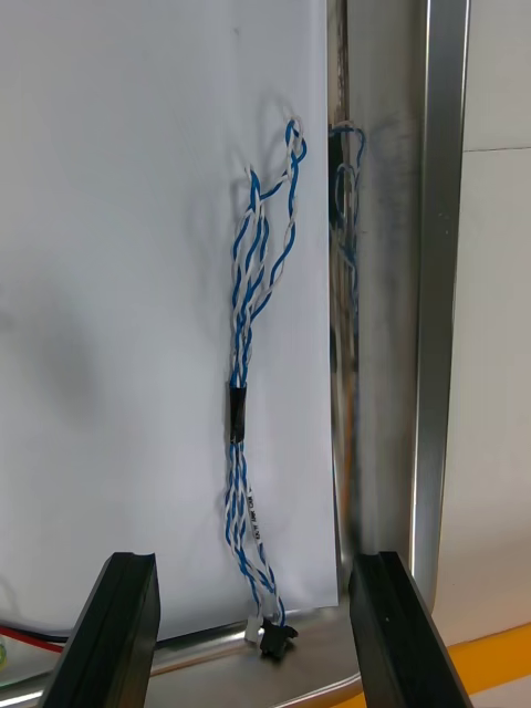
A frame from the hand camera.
Input: the camera and point (301, 81) more than 7 in apart?
Output: No
Input: What's the distance between point (186, 576) and point (112, 184)?
Output: 5.4 in
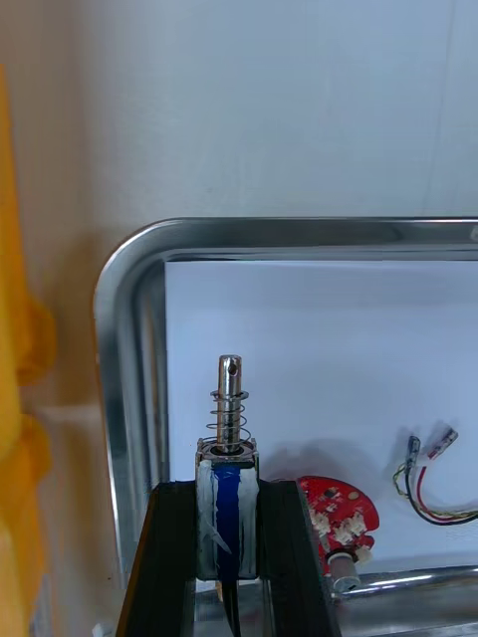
Input: the camera and point (412, 164) more than 4 in apart?
Output: Yes
Input: What's the distance between point (419, 432) and point (412, 164)?
Output: 6.0 in
